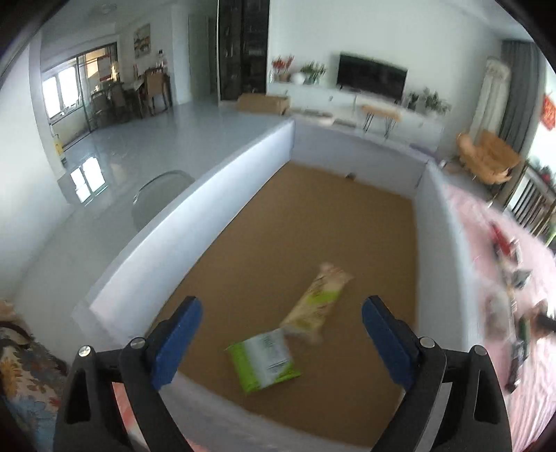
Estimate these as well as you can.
Report the point-to-point distance between point (240, 319) and point (132, 246). Report lengths in cm. Answer: About 12.3 centimetres.
the camera and point (415, 87) more than 100 centimetres apart? Answer: Yes.
what depth is point (370, 363) at
Report lengths in cm. Answer: About 17.3 centimetres.
In the actual world, point (415, 87) is how far from point (370, 363), in cm? Answer: About 295.1 centimetres.
Compare point (132, 246) with point (218, 124): which one is closer to the camera? Answer: Point (132, 246).
Figure out whether point (224, 315) or point (192, 75) is nearer the camera. Answer: Point (224, 315).
So how far away from us is point (240, 319) in this picture, in cm? Answer: About 20.2 centimetres.
